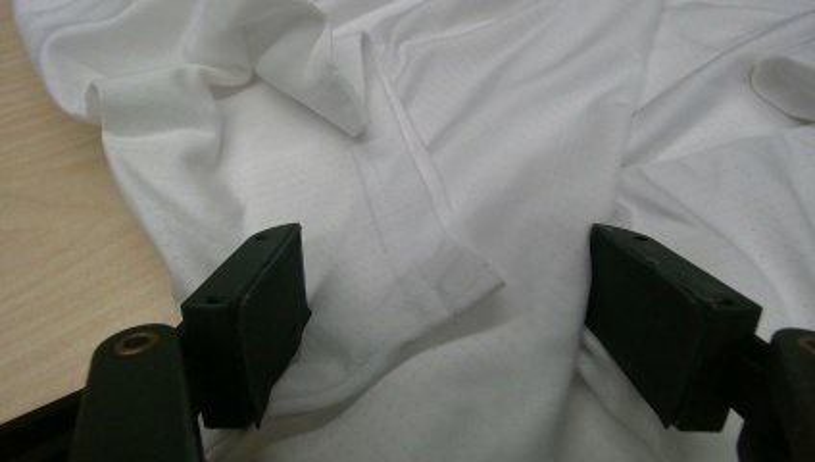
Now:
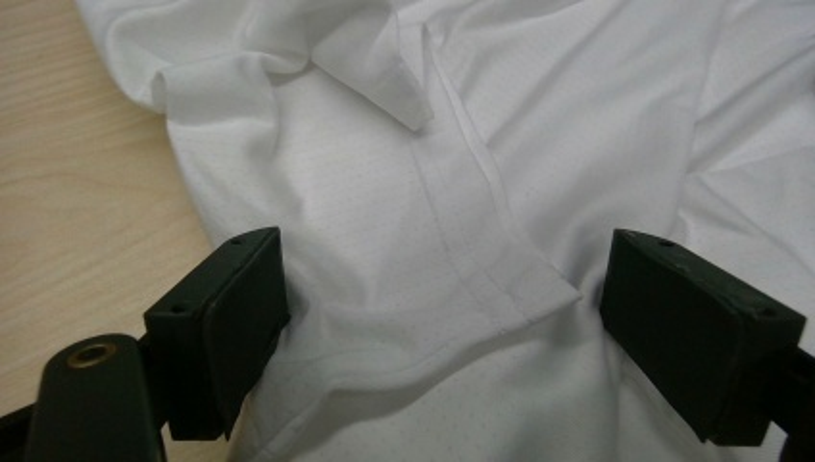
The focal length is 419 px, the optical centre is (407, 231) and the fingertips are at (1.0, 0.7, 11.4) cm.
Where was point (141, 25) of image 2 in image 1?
[78, 40]
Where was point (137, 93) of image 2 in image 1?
[72, 106]
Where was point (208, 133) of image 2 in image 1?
[144, 143]
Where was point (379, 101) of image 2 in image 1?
[319, 109]
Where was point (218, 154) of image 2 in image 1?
[154, 164]
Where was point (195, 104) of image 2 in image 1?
[130, 115]
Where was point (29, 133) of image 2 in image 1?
out of view
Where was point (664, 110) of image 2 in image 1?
[602, 107]
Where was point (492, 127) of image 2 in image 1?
[434, 129]
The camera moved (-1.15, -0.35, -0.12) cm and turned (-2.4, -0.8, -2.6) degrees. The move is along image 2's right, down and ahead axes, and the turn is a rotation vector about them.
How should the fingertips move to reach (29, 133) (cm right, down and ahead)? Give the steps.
Same point in image 1: out of view, so can't triangulate
Depth by eye ≈ 13.8 cm
Right of the camera ≈ -12.6 cm
Down from the camera ≈ -3.2 cm
Offset = (right, down, depth) - fingertips = (-12.6, -3.2, 13.8) - (1.0, 0.7, 11.4) = (-13.6, -3.9, 2.4) cm
Between the fingers? no
